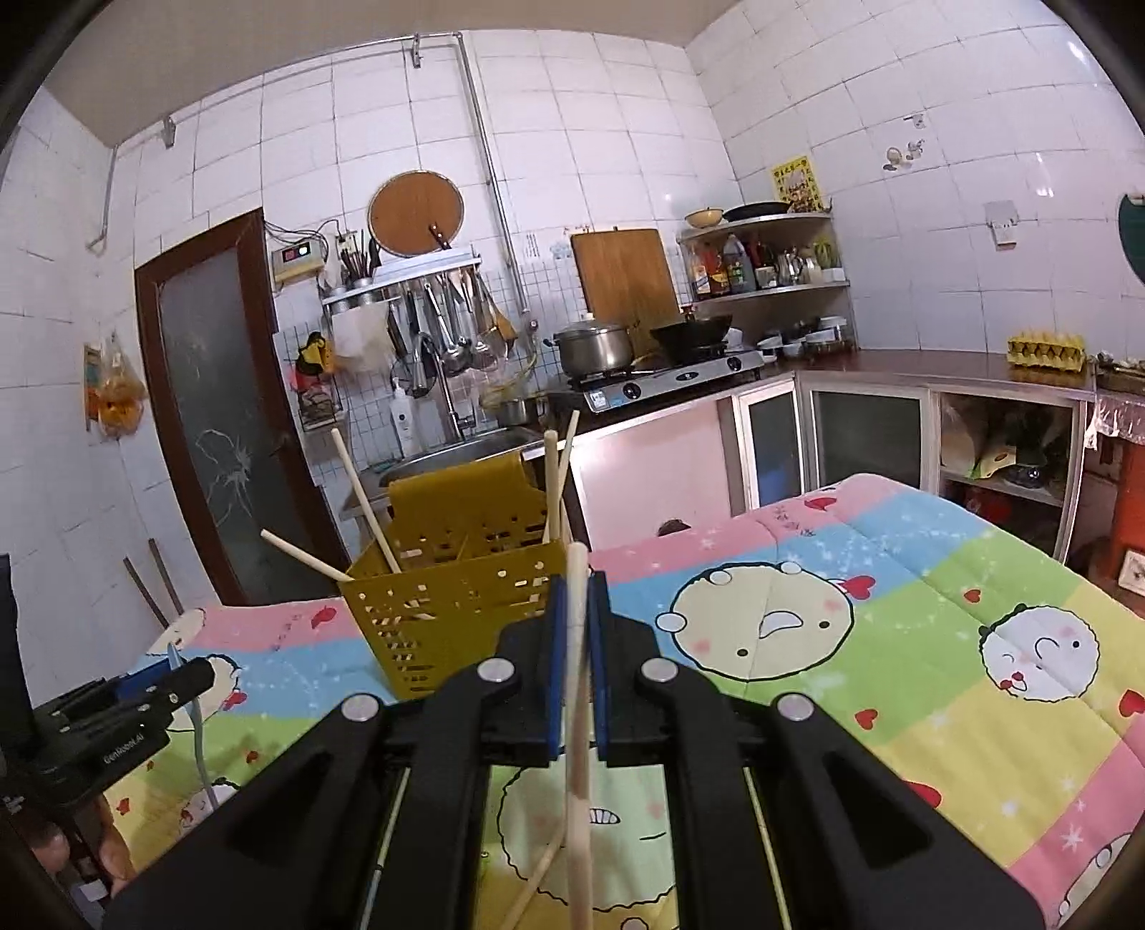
If the pot at pixel (594, 347) is your reference, is the translucent mustard-yellow plastic holder at pixel (466, 528) up or down in this image? Down
The pot at pixel (594, 347) narrower than 50 centimeters? Yes
If a person carried the translucent mustard-yellow plastic holder at pixel (466, 528) to the pot at pixel (594, 347), would they be moving it farther from the camera or closer to the camera? Farther
